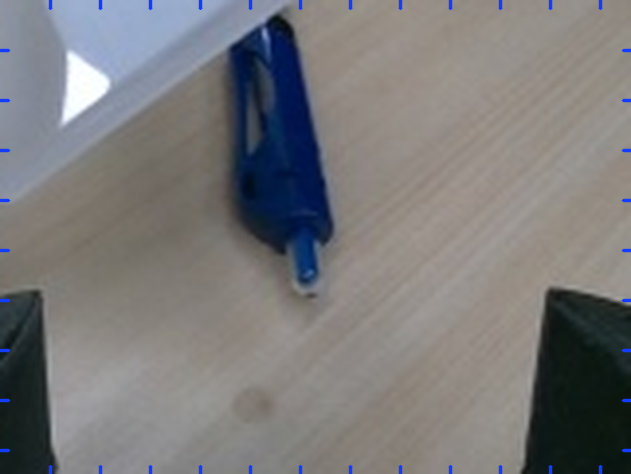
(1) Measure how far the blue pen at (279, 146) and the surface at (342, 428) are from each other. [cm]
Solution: Around 5.2 cm.
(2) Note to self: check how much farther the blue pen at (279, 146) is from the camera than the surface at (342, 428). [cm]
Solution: Around 2.1 cm.
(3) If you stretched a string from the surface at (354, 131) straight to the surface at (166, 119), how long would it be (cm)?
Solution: Around 3.8 cm.
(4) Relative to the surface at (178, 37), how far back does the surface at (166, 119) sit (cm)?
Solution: Around 4.6 cm.
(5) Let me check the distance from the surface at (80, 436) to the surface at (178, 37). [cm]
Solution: Around 5.9 cm.
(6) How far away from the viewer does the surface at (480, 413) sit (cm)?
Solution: Around 14.4 cm.
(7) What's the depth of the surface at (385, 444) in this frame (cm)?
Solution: Around 13.5 cm.
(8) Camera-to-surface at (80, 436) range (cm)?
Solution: Around 12.0 cm.
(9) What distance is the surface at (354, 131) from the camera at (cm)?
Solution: Around 17.6 cm.
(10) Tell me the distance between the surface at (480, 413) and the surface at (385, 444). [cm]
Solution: Around 1.9 cm.
